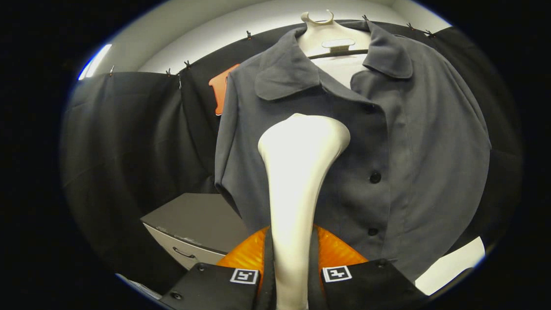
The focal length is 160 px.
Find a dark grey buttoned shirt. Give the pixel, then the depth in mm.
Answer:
(404, 141), 148 mm

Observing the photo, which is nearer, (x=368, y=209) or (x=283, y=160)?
(x=283, y=160)

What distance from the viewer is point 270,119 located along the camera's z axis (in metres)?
0.214

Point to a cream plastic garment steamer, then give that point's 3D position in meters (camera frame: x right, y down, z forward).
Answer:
(297, 176), at (0.016, 0.018, 0.119)

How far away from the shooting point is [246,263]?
75 millimetres

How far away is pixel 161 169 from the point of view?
851 mm

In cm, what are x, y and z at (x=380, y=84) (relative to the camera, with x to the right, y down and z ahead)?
(12.4, -10.2, 14.7)

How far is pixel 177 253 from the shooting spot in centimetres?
36.3

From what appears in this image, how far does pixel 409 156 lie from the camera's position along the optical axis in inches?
5.75

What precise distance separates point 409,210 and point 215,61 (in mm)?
1324

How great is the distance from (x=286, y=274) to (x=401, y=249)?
0.208 meters

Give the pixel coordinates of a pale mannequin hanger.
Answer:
(333, 40)

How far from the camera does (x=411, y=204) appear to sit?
147 millimetres

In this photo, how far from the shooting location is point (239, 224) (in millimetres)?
360

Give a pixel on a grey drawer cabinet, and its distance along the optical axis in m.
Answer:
(193, 230), 0.347 m

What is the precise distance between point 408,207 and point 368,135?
130 millimetres

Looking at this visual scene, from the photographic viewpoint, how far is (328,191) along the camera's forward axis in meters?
0.196

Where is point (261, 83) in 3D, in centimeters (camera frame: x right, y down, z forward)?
(-2.2, -12.0, 21.3)

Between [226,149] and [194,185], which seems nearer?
[226,149]

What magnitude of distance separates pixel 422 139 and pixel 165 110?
1.319 m

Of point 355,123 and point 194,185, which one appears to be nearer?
point 355,123
